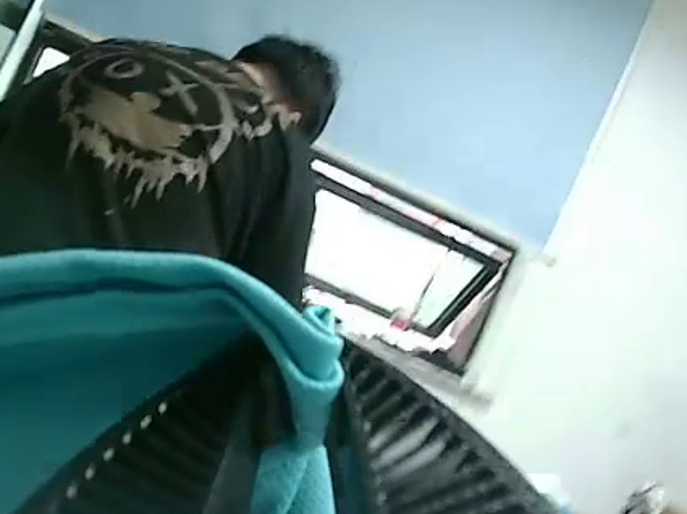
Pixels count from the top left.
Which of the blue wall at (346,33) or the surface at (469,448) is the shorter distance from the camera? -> the surface at (469,448)
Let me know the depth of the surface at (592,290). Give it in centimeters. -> around 235.4 cm
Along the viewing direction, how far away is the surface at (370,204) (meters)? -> around 2.169 m
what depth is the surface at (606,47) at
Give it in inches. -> around 89.4 in
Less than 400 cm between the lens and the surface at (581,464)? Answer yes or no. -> yes
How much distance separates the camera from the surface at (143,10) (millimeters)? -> around 1888 mm
